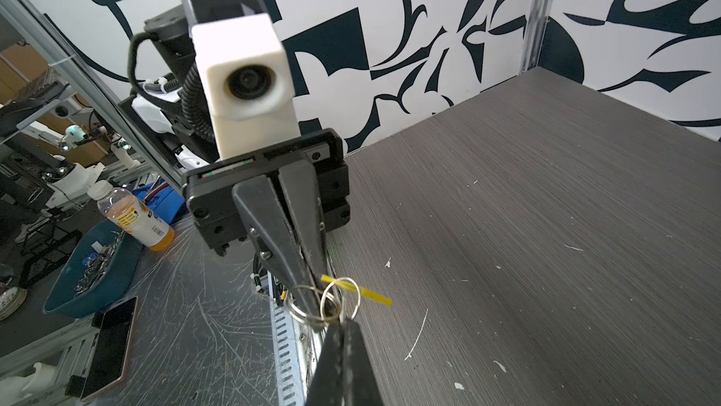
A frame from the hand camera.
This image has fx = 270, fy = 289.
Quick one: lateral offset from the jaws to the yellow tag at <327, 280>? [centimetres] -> 0.6 left
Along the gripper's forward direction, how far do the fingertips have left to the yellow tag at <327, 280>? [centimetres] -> 3.3
